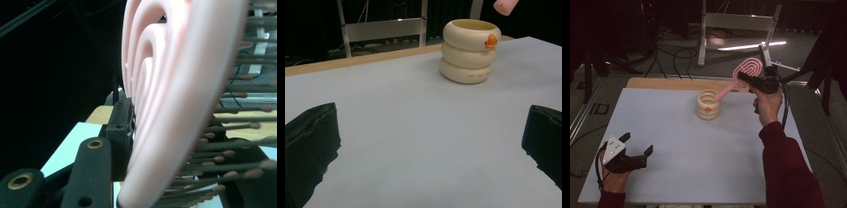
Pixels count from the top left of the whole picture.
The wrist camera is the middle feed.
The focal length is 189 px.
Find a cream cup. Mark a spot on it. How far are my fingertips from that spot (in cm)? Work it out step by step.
Where the fingertips would meet: pixel (429, 116), depth ≈ 11.4 cm
Cream cup: pixel (469, 53), depth ≈ 32.2 cm
Ahead = object depth - fingertip depth = 32.2 - 11.4 = 20.8 cm
Right of the fingertips ≈ 8.8 cm
Down from the fingertips ≈ -9.5 cm
Straight-line distance = √(ahead² + right² + down²) = √(20.8² + 8.8² + (-9.5)²) = 24.5 cm
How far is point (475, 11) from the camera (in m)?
2.316
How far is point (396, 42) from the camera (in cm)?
227.0
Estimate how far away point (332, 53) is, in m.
1.847
